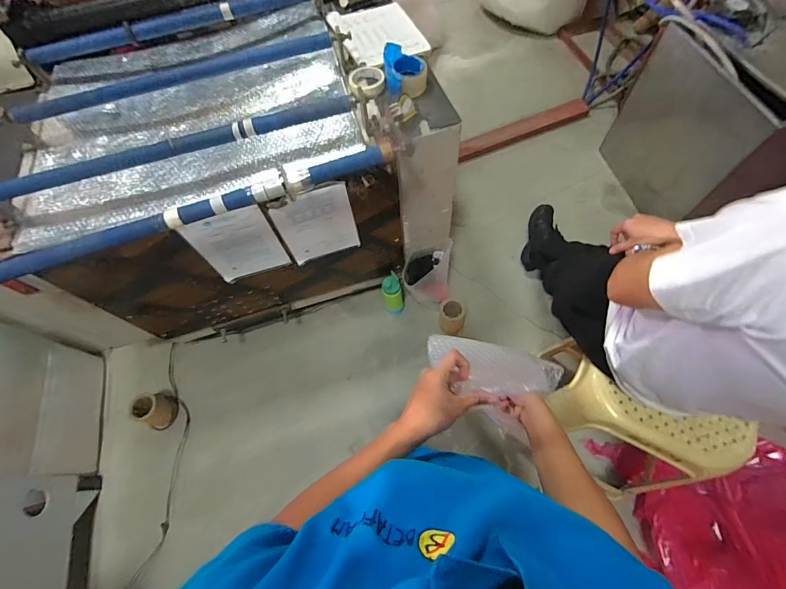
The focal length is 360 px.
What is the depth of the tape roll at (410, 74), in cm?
91.9
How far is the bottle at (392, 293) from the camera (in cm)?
140.1
